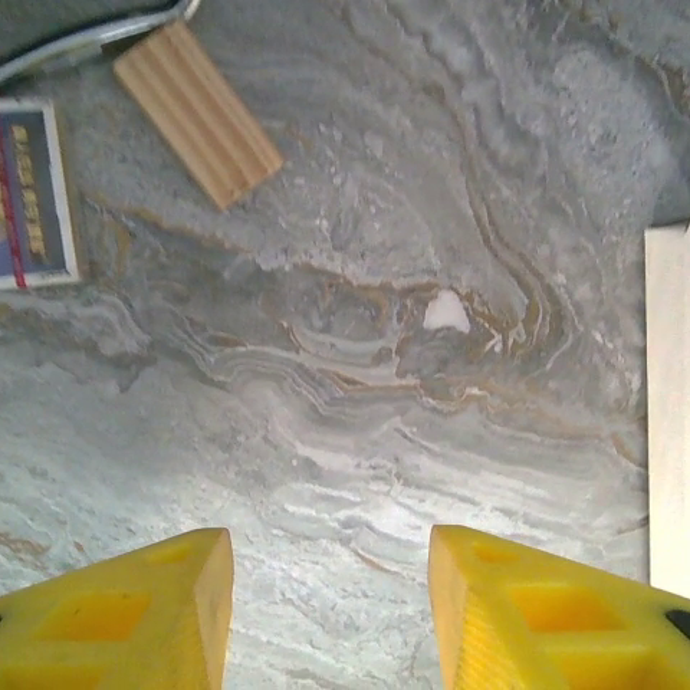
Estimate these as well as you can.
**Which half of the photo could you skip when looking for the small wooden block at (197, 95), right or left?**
right

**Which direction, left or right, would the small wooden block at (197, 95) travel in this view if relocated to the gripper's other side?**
right

